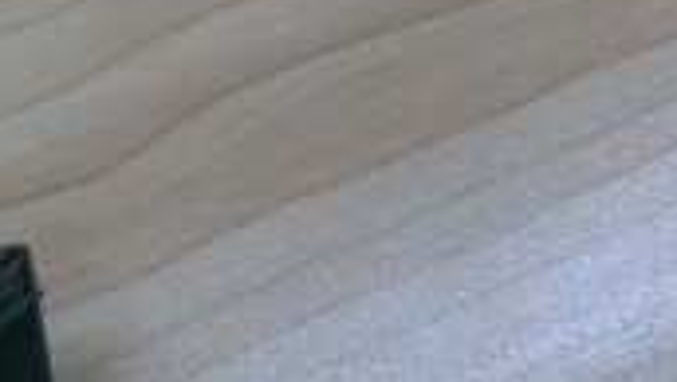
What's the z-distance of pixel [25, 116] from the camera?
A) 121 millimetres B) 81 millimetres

A

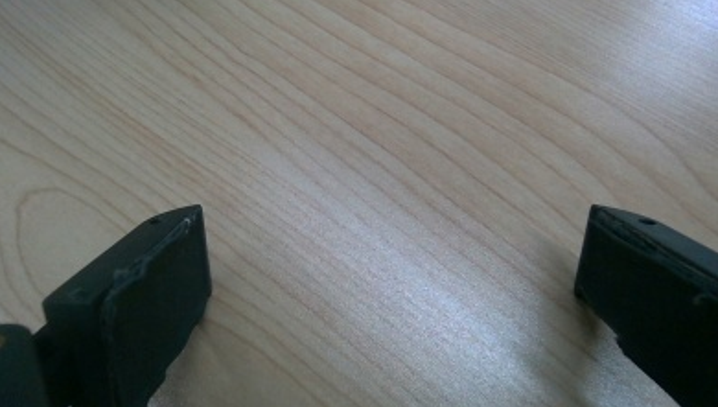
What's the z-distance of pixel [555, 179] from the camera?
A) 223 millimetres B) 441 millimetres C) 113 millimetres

C

